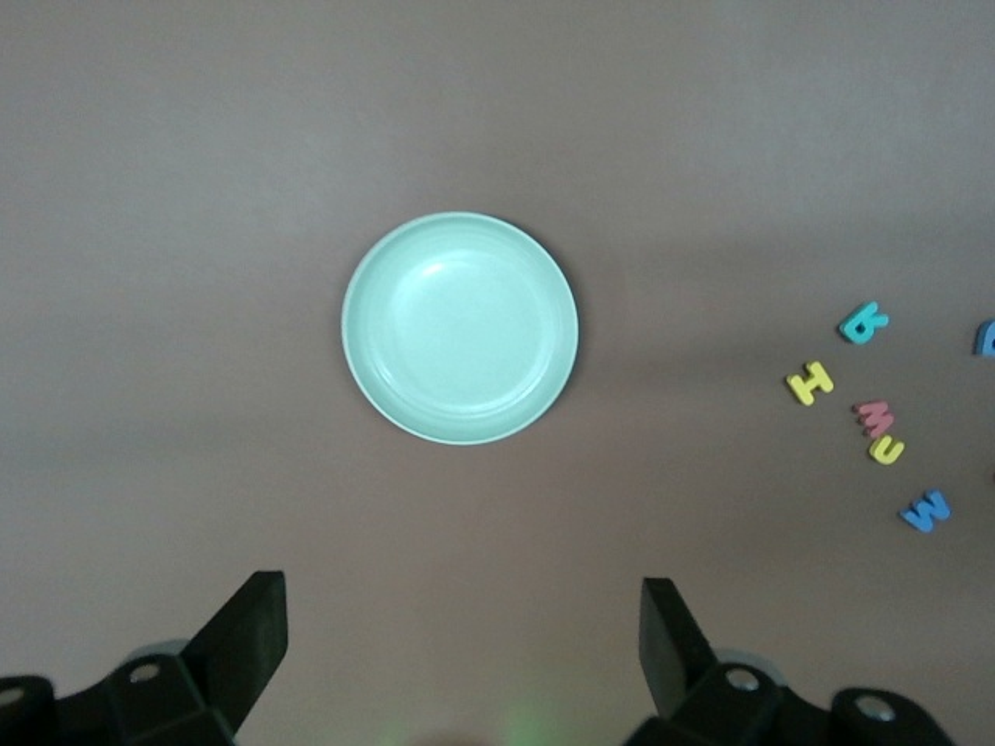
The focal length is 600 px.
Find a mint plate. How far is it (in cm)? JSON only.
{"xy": [460, 328], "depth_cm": 53.1}
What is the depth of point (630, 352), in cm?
53.9
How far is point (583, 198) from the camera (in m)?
0.51
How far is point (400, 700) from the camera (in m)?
0.65
